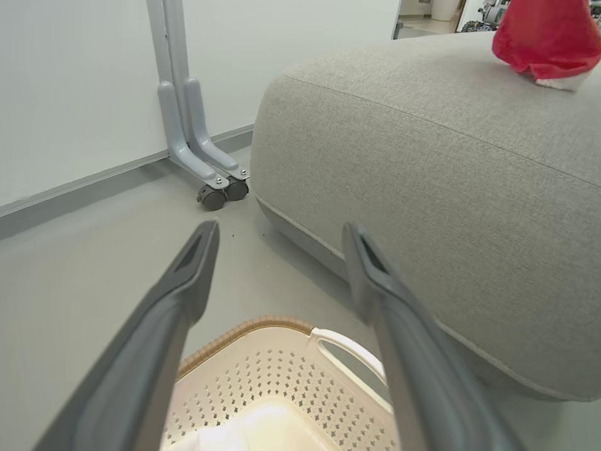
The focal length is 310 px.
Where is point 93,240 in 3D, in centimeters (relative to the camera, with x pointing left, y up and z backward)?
(41.0, -3.1, -57.5)

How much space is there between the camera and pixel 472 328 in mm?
362

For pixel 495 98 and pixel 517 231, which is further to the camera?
pixel 495 98

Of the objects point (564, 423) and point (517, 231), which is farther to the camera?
point (564, 423)

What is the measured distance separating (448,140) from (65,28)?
2.012ft

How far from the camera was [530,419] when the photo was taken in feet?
1.388

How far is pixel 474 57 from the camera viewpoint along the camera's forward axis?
0.443m

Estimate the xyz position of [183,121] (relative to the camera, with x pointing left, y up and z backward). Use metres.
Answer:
(0.282, 0.253, -0.714)

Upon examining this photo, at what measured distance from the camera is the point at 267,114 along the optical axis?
46.6 cm

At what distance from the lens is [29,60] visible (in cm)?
44.1

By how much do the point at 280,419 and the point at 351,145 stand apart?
35.0 cm

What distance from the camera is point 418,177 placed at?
33.8 cm

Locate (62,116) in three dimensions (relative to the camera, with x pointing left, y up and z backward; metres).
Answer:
(0.439, 0.202, -0.518)

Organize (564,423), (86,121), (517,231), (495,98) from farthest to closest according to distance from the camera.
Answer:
(86,121)
(564,423)
(495,98)
(517,231)

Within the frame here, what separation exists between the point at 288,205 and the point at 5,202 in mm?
526

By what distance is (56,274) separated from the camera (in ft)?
1.656

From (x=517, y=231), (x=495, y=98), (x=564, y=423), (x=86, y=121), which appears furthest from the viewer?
(x=86, y=121)

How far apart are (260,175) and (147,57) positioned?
1.185 feet

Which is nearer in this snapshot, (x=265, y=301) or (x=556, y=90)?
(x=556, y=90)

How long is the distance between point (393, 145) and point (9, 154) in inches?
24.69

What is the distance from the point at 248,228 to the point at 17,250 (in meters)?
0.449

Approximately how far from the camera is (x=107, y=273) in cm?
52.2

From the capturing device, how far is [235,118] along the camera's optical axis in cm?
83.8
